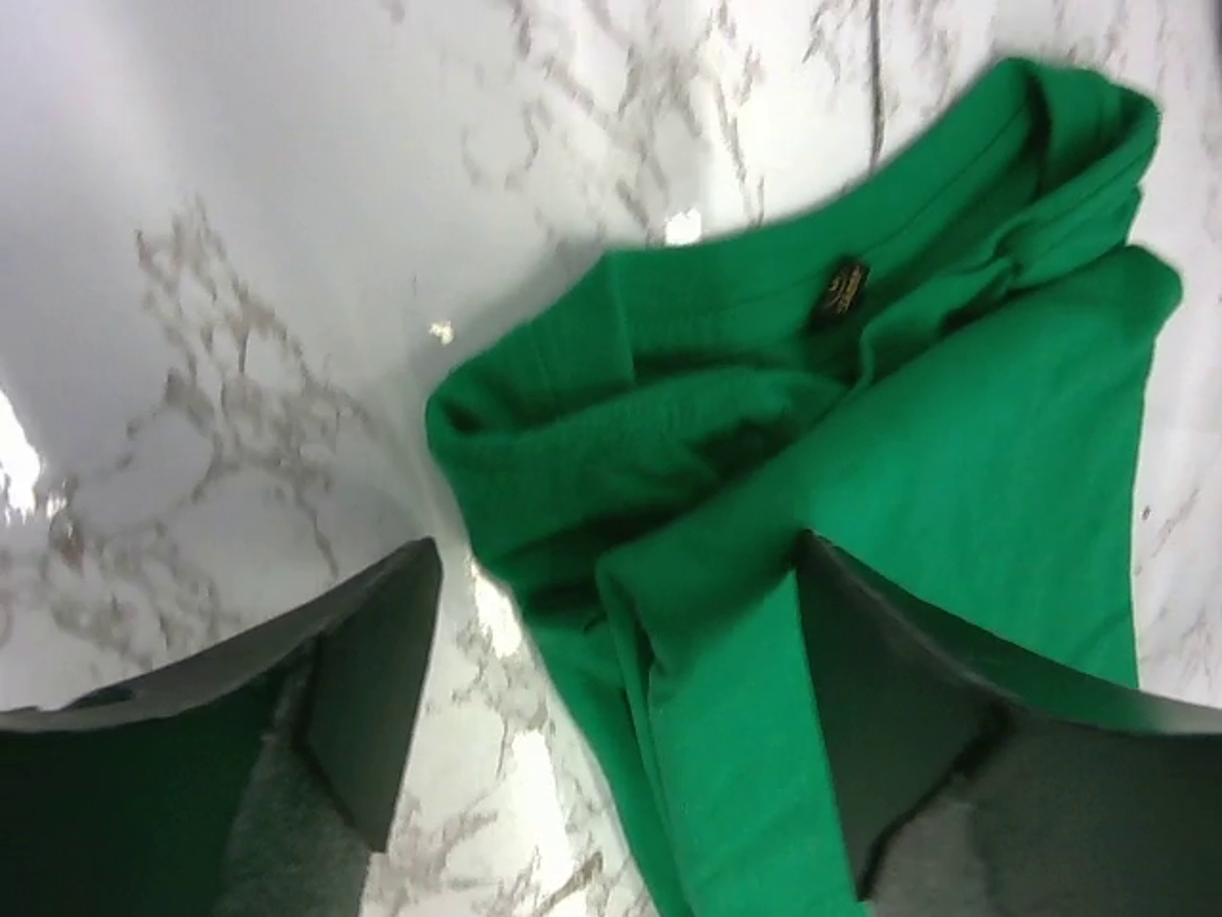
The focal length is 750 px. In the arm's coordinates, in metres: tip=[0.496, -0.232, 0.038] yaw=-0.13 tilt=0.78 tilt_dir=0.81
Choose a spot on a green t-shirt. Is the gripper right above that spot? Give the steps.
Green t-shirt: at (701, 409)
Where the gripper would land: (613, 555)
Offset right in the image: about 0.023 m
Offset up in the image: about 0.027 m
Image right, in the arm's axes = (cos(yaw), sin(yaw)) = (cos(-0.13), sin(-0.13)) = (0.992, -0.130)
Image up, in the arm's axes = (-sin(yaw), cos(yaw)) = (0.130, 0.992)
Move = offset right * image right + offset up * image up = 0.023 * (0.992, -0.130) + 0.027 * (0.130, 0.992) = (0.026, 0.024) m
Target = tip + move = (0.496, -0.232) + (0.026, 0.024) = (0.522, -0.208) m
Distance to move = sqrt(0.026^2 + 0.024^2) = 0.035 m
Lined up (within 0.02 m)? 0.035 >= 0.02, so no
